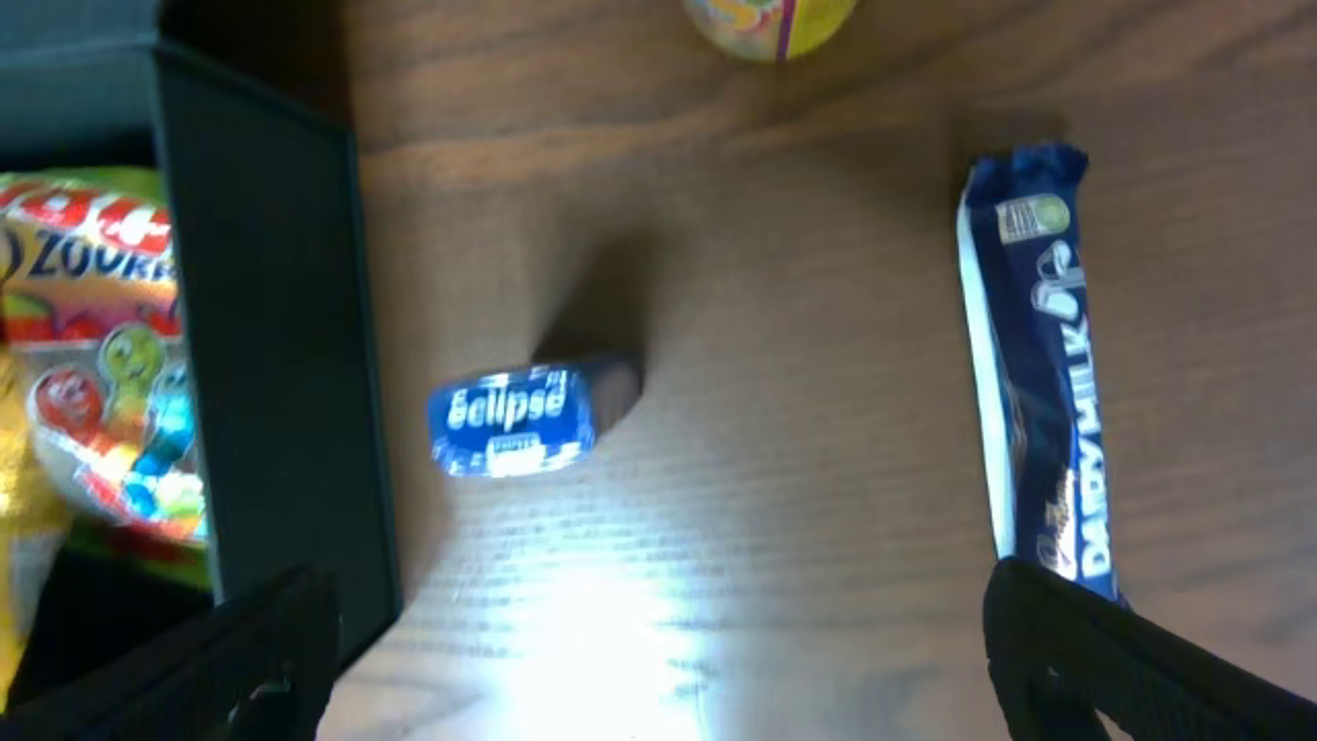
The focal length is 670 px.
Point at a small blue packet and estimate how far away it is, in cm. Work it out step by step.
Location: (523, 418)
Edges: (530, 368), (542, 470)
Span in the image = sqrt((542 - 530)^2 + (470 - 368)^2) = 103 px
Actual span: about 2.4 cm
Depth = focal length * actual span / span in the image = 670 * 2.4 / 103 = 15.6 cm
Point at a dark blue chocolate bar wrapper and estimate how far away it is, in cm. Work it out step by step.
Location: (1017, 223)
Edges: (977, 380), (1094, 371)
Span in the image = sqrt((1094 - 977)^2 + (380 - 371)^2) = 117 px
Actual span: about 3.3 cm
Depth = focal length * actual span / span in the image = 670 * 3.3 / 117 = 18.9 cm
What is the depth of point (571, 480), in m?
0.23
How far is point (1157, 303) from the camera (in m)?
0.20
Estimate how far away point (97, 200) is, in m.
0.19
